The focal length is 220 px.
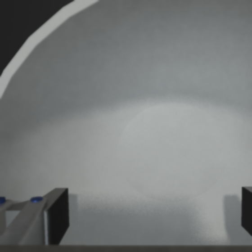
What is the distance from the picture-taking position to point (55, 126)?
108mm

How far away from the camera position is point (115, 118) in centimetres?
12.3

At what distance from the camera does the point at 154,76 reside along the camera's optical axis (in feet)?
0.36

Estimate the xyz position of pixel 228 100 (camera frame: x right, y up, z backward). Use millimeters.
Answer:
(53, 13, -113)

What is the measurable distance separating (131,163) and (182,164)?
0.03 meters

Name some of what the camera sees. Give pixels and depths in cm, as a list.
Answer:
- bowl [134, 120]: 12.3 cm

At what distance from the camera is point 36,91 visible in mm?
86

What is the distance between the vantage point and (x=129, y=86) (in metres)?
0.11

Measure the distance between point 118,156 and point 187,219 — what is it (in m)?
0.06

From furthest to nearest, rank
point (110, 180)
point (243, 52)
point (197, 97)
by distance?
point (110, 180) → point (197, 97) → point (243, 52)

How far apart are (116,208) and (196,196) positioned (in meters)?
0.05

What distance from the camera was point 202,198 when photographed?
134mm

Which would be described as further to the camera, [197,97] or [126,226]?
[126,226]

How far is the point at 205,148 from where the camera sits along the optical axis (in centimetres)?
12.4

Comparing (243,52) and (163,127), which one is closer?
(243,52)

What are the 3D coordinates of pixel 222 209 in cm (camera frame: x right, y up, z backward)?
(5.8, -5.1, -13.1)

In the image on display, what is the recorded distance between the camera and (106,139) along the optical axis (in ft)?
0.42

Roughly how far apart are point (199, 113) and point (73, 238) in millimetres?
98
